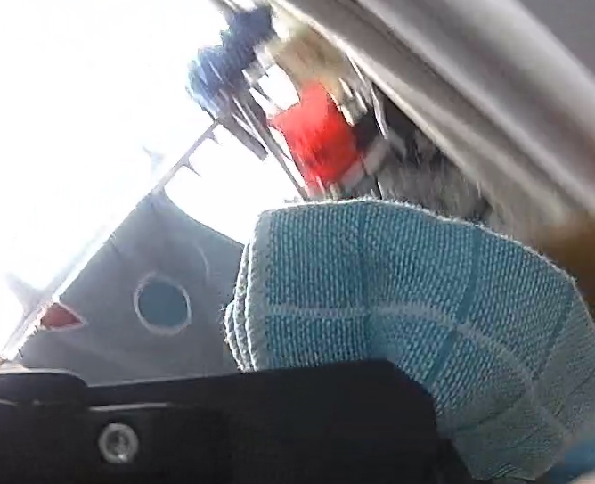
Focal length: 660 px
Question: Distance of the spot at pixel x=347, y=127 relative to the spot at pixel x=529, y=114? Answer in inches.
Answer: About 29.5 inches.

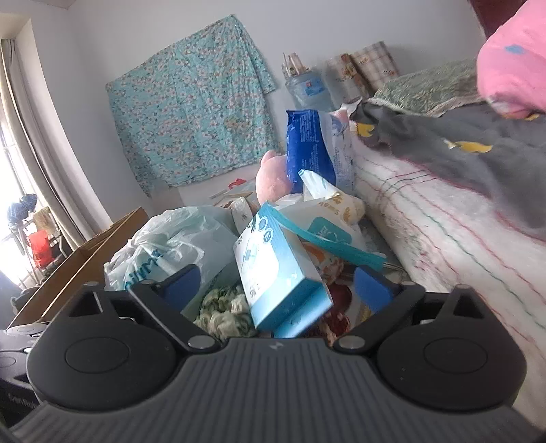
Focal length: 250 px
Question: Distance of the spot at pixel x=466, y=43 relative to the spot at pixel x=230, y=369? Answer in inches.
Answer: About 107.9 inches.

